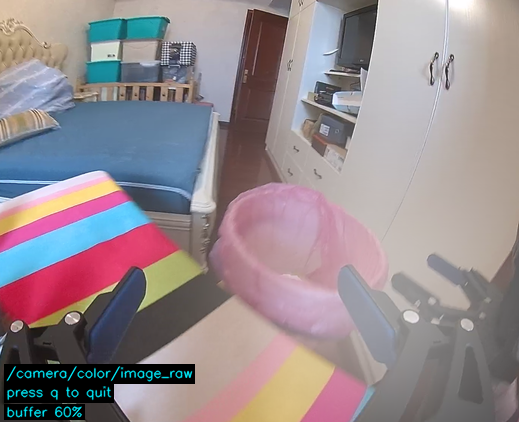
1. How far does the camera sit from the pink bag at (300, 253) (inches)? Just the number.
17.5
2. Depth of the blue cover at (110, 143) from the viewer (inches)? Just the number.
32.7
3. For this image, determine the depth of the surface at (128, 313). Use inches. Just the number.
3.2
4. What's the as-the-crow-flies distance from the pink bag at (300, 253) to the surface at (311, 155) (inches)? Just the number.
48.4
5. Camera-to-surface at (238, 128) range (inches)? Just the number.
145.7
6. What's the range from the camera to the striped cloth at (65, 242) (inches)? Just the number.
8.6
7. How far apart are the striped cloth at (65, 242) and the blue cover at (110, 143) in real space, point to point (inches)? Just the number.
31.6
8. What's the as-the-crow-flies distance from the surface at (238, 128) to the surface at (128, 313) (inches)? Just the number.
153.4
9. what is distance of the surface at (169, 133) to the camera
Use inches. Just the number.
42.1
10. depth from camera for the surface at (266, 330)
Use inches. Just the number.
8.1
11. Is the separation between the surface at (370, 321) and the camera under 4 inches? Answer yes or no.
Yes.
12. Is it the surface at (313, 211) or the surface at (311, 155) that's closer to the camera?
surface at (313, 211)
